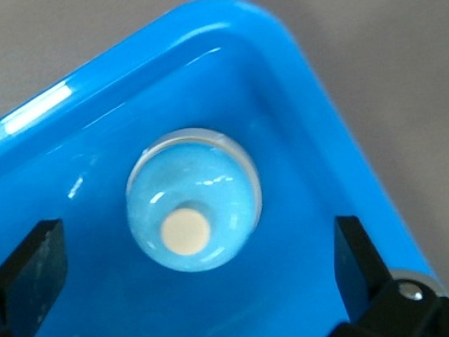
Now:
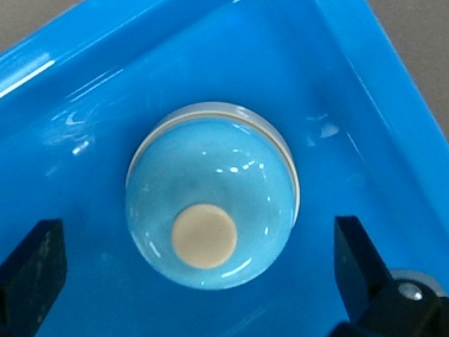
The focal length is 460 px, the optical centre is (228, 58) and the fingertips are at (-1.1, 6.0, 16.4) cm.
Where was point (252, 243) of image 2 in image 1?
[223, 236]
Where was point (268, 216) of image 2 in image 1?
[234, 216]
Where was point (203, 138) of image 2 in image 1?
[184, 158]
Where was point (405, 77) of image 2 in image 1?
[333, 112]
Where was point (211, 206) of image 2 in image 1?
[190, 210]
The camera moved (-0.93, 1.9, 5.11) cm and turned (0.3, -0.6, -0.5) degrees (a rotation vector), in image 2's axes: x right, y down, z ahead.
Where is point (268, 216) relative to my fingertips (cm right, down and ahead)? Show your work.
In image 1: (234, 216)
Lens distortion: small
With the camera's turn undone = (234, 216) rotated by (-0.3, 0.6, 0.5) degrees = (237, 219)
Parallax in x = 237 − 268 = -31 px
Pixels from centre = 237 − 228 = 9 px
Depth = (focal length × move right − pixels from centre × move ahead) ÷ parallax = (460 × (-0.93) − 9 × 5.11) ÷ (-31) = (-427.8 − 45.99) ÷ (-31) = -473.79 ÷ (-31) = 15.3 cm
Right of the camera = (x − centre x) × depth ÷ focal length = (268 − 228) × 15.3 ÷ 460 = 1.3 cm
Down from the camera = (y − centre y) × depth ÷ focal length = (216 − 58) × 15.3 ÷ 460 = 5.3 cm
Offset = (right, down, depth) − fingertips = (1.3, 5.3, 15.3) − (-1.1, 6.0, 16.4) = (2.4, -0.7, -1.1) cm
If I closed now, would that point be between the fingertips? maybe
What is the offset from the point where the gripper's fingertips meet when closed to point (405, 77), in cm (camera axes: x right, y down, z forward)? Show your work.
In image 1: (333, 112)
Lens distortion: small
With the camera's turn undone = (333, 112) rotated by (-0.3, 0.6, 0.5) degrees = (338, 116)
Parallax in x = 338 − 405 = -67 px
Pixels from centre = 338 − 228 = 110 px
Depth = (focal length × move right − pixels from centre × move ahead) ÷ parallax = (460 × (-0.93) − 110 × 5.11) ÷ (-67) = (-427.8 − 562.1) ÷ (-67) = -989.9 ÷ (-67) = 14.8 cm
Right of the camera = (x − centre x) × depth ÷ focal length = (405 − 228) × 14.8 ÷ 460 = 5.7 cm
Down from the camera = (y − centre y) × depth ÷ focal length = (77 − 58) × 14.8 ÷ 460 = 0.6 cm
Offset = (right, down, depth) − fingertips = (5.7, 0.6, 14.8) − (-1.1, 6.0, 16.4) = (6.8, -5.4, -1.6) cm
If I closed now, would that point be between the fingertips? no
